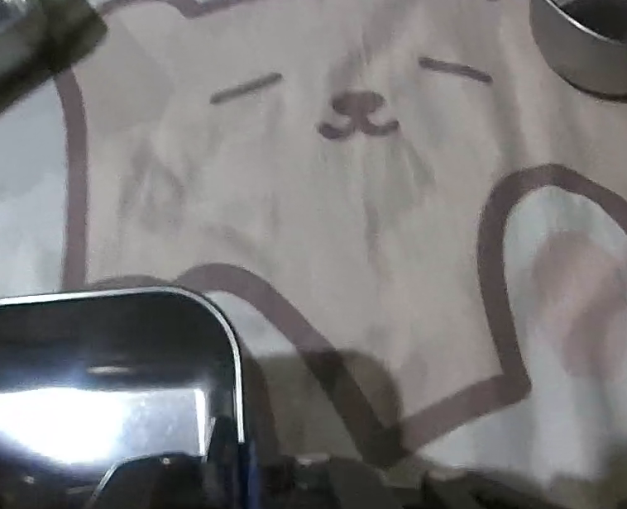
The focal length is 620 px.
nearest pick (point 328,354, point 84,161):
point 328,354
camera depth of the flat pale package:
no flat pale package in this image
